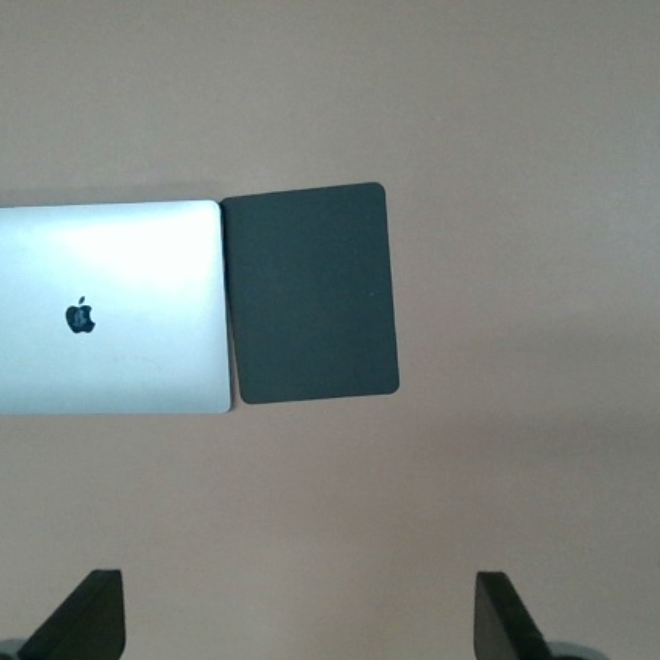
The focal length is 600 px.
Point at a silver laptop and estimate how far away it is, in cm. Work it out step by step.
Location: (79, 309)
Edges: (74, 205), (82, 411)
Size in pixels = sqrt((82 - 74)^2 + (411 - 205)^2) = 206 px
True size: about 20.9 cm
Depth = focal length * true size / size in pixels = 600 * 20.9 / 206 = 60.9 cm
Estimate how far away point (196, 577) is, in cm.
65.9
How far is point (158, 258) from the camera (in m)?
0.59
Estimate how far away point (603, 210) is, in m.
0.57
